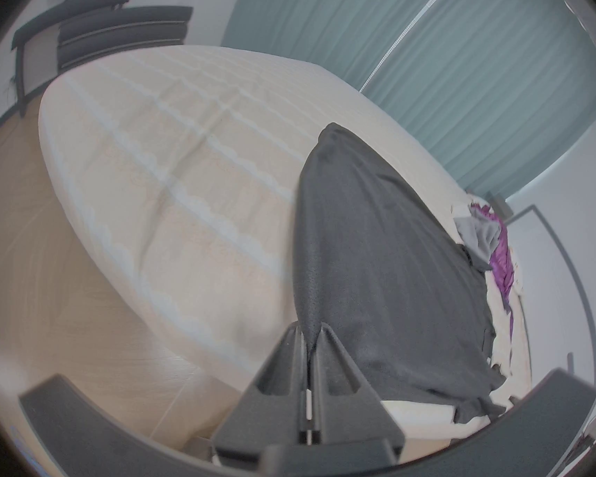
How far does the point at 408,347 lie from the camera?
0.151 meters

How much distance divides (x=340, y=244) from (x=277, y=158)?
13.7 cm

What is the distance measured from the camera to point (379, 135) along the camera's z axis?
0.507 meters

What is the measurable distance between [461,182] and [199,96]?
6.651 ft

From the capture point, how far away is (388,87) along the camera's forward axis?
106.7 centimetres

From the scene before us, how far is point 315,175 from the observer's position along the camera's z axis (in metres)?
0.217

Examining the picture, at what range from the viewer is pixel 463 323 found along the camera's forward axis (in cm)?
20.9

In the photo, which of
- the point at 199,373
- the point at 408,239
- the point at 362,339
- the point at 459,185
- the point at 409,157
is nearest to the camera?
the point at 199,373

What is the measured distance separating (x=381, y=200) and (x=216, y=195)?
223 millimetres

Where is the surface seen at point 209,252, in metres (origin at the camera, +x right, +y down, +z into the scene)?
(-0.069, 0.011, 0.134)

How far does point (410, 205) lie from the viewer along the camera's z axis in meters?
0.301

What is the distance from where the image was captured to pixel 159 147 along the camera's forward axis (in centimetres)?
15.2

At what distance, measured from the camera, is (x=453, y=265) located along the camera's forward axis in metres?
0.277

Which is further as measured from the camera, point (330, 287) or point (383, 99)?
point (383, 99)

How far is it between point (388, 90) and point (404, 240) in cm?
158.2

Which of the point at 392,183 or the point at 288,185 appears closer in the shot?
the point at 288,185

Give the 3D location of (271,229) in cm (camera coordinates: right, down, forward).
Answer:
(-2.4, -0.8, 16.7)

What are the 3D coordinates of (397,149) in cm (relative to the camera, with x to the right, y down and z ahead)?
(33.8, -30.7, 52.5)

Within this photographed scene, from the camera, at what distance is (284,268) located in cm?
15.4

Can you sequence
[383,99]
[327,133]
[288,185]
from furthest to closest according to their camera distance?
[383,99] → [327,133] → [288,185]

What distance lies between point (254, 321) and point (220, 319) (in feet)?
0.080

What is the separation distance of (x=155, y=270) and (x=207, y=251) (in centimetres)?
4.2

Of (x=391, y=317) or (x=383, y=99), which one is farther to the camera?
(x=383, y=99)
